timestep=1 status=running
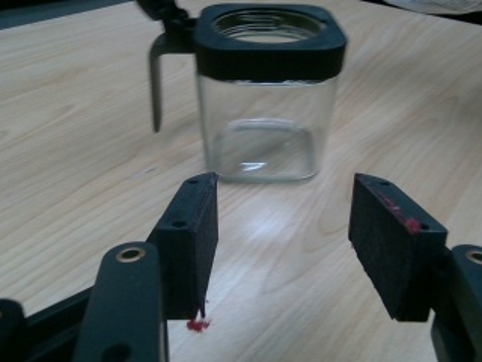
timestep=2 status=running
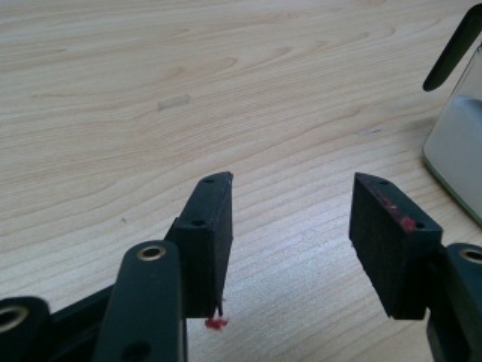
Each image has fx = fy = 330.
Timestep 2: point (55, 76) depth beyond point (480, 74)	8.6 cm
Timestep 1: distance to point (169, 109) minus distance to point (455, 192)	7.4 cm
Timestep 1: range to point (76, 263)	16.0 cm
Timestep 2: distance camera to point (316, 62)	25.6 cm
